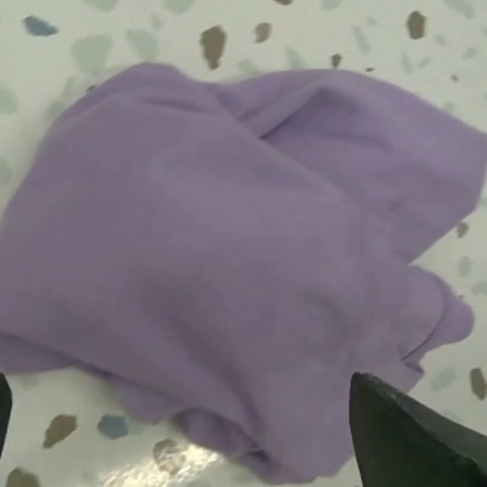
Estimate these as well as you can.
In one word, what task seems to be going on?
Folding
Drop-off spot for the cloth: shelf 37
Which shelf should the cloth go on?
Shelf 37
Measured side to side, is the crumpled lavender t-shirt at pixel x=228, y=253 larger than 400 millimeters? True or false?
false
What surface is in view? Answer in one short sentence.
It is a pale, speckled terrazzo-style surface.
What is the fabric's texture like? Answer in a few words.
Smooth, with soft wrinkles
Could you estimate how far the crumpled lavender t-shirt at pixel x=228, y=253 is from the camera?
It's 227 millimeters away.
